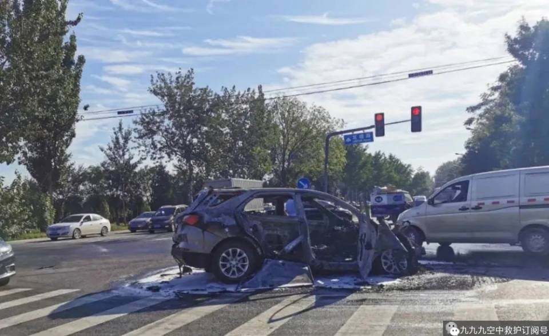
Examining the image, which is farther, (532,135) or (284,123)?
(284,123)

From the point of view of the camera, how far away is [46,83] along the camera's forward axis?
98.5ft

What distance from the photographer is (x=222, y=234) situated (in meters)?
10.4

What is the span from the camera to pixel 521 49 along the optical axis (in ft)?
104

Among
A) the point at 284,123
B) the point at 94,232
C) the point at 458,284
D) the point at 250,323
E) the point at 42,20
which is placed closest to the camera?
the point at 250,323

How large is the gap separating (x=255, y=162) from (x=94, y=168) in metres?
26.8

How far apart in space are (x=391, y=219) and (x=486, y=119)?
104 feet

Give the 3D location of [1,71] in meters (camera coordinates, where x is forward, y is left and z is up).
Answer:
(27.77, 12.18, 4.30)

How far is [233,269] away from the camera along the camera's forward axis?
10383mm

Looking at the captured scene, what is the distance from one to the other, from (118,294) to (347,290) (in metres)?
3.73

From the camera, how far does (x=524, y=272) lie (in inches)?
433

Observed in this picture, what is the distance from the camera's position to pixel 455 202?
1462 centimetres

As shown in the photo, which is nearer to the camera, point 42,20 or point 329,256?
point 329,256

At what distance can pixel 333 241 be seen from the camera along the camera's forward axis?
1101 centimetres

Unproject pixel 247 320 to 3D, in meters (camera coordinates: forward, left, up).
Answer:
(7.67, 0.33, -1.88)

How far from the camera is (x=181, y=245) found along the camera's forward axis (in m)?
10.7

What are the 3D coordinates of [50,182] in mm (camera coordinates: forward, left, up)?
(44844, 16126, -1050)

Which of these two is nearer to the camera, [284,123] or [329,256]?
[329,256]

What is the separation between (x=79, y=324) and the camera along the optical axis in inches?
305

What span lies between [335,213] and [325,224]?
32cm

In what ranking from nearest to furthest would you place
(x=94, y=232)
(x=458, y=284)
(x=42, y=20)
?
(x=458, y=284) → (x=42, y=20) → (x=94, y=232)

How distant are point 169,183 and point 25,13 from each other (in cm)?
4150

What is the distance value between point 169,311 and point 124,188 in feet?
176
